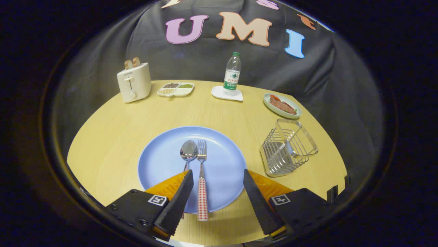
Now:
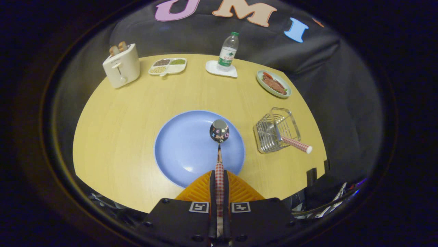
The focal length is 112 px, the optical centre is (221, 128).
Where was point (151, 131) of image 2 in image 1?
[145, 143]
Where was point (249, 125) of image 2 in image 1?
[254, 147]
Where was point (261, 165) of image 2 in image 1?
hidden
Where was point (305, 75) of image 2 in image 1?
[314, 96]
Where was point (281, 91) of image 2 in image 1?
[290, 111]
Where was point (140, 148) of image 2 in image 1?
[130, 157]
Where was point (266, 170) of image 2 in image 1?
hidden
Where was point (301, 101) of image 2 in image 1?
[313, 120]
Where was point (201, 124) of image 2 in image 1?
[196, 141]
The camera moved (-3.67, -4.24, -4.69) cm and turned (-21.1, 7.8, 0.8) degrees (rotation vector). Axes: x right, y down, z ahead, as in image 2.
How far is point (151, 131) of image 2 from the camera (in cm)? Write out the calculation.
Match in image 1: (145, 143)
Lens distortion: too large to triangulate
Depth by eye ≈ 24.8 cm
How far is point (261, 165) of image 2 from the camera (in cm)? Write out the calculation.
Match in image 1: hidden, so can't triangulate
Depth by eye ≈ 27.1 cm
